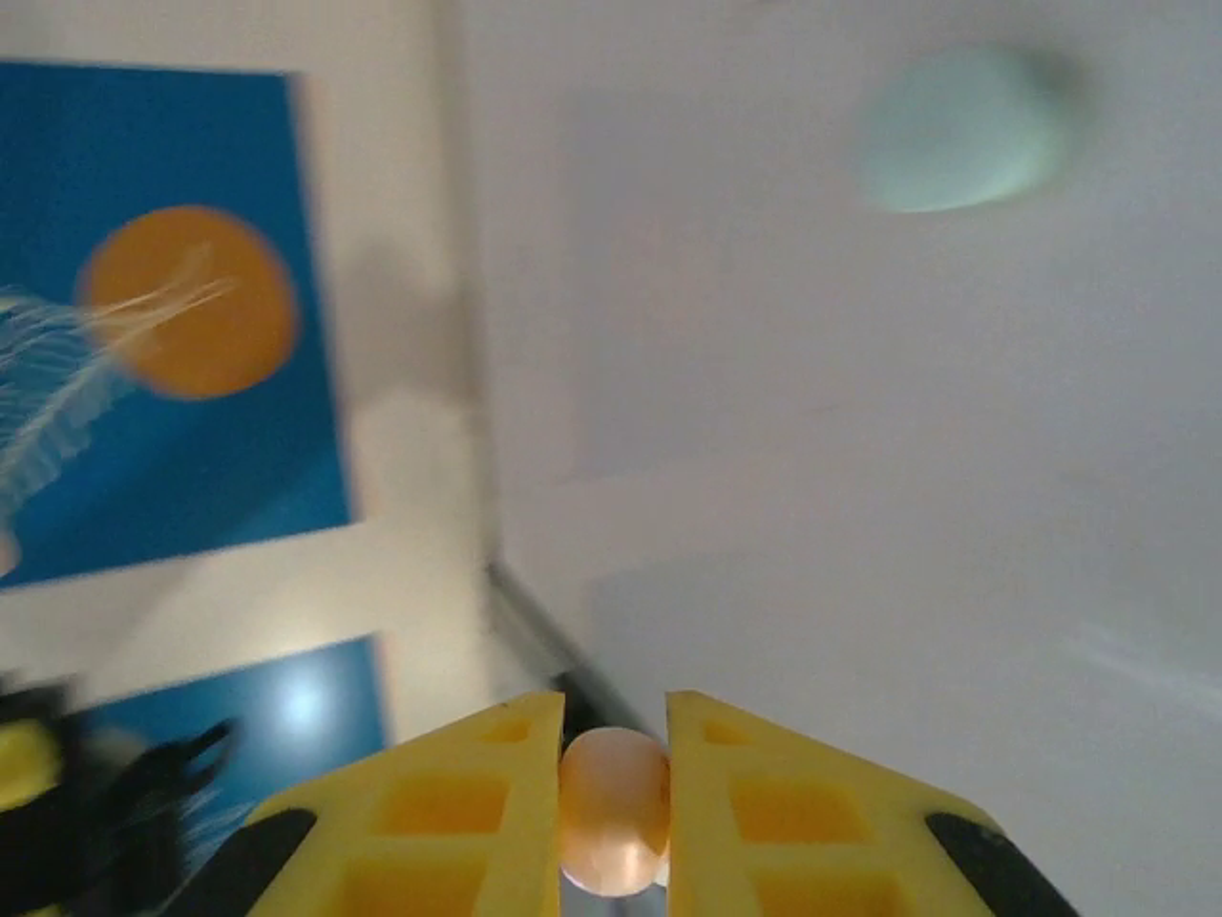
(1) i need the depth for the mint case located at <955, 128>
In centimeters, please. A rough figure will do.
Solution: 20
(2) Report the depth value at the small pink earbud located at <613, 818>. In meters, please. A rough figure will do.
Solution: 0.08
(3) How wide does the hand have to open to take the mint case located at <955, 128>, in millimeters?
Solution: 56
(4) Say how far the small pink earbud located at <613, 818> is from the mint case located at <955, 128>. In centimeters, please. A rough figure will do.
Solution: 20
